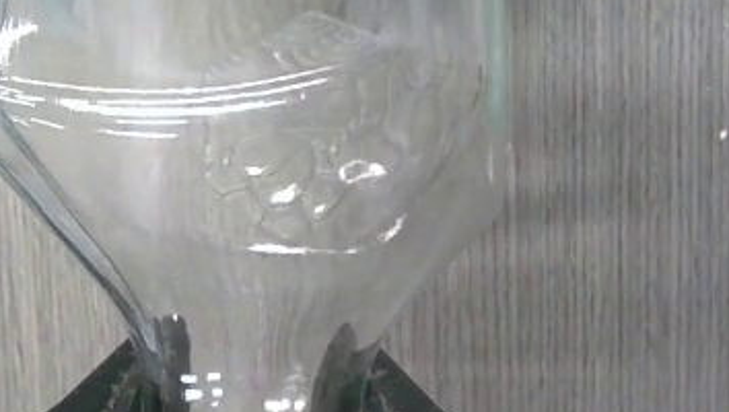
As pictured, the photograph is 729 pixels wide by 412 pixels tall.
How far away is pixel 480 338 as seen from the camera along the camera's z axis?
0.750 feet

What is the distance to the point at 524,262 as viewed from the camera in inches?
8.88

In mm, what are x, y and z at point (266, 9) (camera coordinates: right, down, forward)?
(-12, -23, 106)

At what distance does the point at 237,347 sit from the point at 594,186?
0.13 m

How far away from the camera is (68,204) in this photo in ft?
0.35

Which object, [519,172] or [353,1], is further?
[519,172]

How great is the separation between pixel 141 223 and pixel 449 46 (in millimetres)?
44

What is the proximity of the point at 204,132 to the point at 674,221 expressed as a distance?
14.6cm

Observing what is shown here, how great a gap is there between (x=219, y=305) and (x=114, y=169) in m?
0.02

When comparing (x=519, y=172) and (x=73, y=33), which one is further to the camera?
(x=519, y=172)

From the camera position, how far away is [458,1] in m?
0.12

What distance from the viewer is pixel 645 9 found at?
217 mm

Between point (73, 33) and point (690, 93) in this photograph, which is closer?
point (73, 33)

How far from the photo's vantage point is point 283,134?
0.11 metres

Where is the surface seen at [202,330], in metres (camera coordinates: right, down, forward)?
(-0.020, 0.016, 0.110)

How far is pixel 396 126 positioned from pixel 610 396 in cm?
13.8

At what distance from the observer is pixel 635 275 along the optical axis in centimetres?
22.2

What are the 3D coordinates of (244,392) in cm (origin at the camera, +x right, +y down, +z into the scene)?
(-1.5, 2.4, 11.1)

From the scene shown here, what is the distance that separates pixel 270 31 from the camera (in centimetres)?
10.6

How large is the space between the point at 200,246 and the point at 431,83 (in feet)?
0.12

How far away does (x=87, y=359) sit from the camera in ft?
0.80
